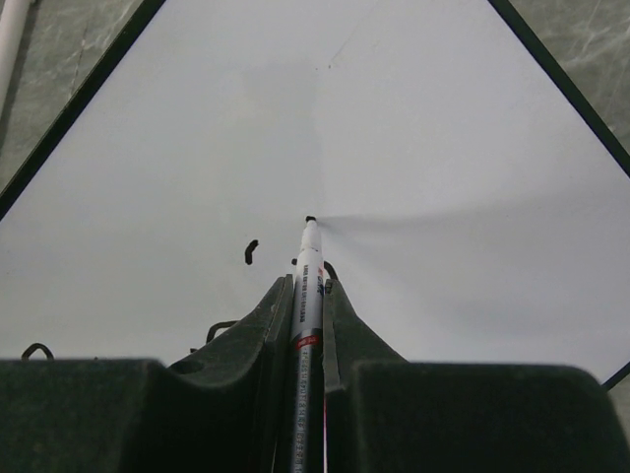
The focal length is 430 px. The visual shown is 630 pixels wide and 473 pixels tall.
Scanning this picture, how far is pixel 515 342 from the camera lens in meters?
0.221

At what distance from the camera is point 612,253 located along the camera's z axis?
206 millimetres

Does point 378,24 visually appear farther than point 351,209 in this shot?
No

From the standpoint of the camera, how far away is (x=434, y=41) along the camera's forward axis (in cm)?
16.7

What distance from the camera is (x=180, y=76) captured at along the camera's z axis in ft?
0.552

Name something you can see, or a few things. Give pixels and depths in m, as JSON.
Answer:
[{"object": "marker", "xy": [309, 242], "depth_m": 0.167}]

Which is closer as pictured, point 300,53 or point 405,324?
point 300,53

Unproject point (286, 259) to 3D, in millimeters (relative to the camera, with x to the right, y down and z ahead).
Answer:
(-13, 11, 197)

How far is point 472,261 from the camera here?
20.2 centimetres

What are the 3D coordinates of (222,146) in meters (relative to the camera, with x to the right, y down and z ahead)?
(-0.038, -0.037, 0.178)

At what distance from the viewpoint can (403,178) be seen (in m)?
0.186

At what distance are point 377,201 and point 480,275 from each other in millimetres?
65

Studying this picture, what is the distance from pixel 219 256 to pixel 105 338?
0.229 ft

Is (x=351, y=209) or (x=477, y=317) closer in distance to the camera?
(x=351, y=209)

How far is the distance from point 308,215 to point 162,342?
9.5cm

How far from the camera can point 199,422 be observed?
0.032 m

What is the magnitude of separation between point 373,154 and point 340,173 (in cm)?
1.6

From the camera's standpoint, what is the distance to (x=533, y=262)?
0.671 feet
